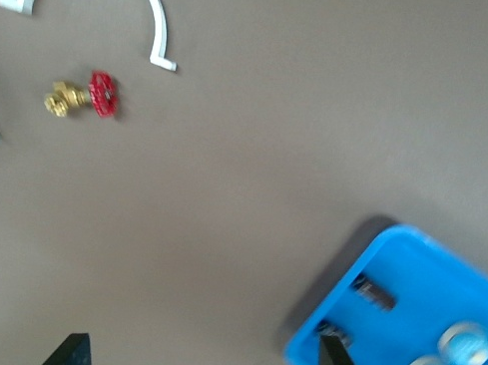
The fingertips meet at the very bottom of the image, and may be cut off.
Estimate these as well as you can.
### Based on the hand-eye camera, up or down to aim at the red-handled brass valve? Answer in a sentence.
Move the hand up.

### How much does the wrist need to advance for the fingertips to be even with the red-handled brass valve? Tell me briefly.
295 millimetres more.

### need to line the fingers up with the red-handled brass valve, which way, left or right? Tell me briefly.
Hmm, left.

